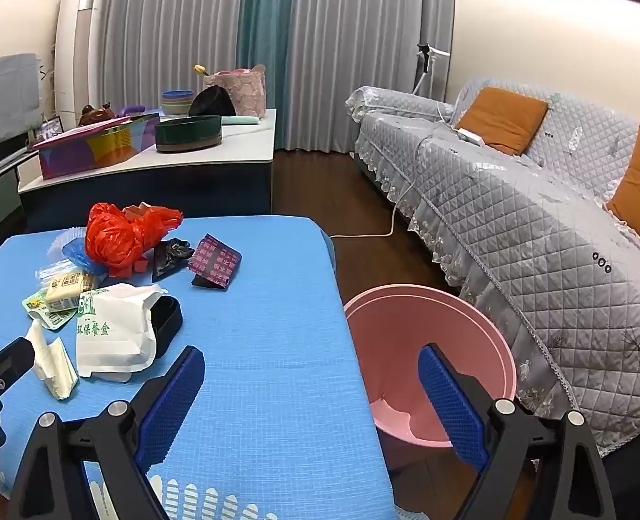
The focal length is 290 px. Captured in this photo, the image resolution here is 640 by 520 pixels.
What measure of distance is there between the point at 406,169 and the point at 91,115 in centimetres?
106.9

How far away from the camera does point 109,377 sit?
0.19 metres

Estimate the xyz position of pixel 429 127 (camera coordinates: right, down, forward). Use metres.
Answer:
(0.565, -0.685, 1.286)

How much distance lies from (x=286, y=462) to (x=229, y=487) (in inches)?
1.83

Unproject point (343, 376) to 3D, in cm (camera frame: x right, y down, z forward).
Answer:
(2.2, 10.3, 23.9)

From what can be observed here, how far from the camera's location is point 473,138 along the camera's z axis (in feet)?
3.56

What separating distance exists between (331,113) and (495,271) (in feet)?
6.31

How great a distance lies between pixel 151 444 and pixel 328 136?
2382mm

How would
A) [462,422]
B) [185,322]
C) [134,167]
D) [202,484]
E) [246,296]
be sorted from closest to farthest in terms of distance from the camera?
[462,422]
[202,484]
[185,322]
[246,296]
[134,167]

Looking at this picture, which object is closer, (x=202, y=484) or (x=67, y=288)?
(x=202, y=484)

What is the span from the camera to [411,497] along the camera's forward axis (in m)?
0.36

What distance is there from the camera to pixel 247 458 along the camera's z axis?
16.7 centimetres

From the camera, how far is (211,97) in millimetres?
723

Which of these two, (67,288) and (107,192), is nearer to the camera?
(67,288)

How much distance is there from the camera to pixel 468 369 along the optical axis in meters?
0.37

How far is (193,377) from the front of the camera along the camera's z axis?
0.302ft

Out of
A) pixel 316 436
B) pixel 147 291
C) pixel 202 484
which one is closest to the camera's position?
pixel 202 484

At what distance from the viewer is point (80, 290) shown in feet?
0.81

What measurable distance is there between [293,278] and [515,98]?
1.52 meters

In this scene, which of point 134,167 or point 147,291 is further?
point 134,167

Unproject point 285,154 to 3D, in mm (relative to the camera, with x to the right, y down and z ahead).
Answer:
(-264, -828, 2127)

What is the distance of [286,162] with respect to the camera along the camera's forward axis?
1929 millimetres

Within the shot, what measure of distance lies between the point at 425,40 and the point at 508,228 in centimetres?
220.8
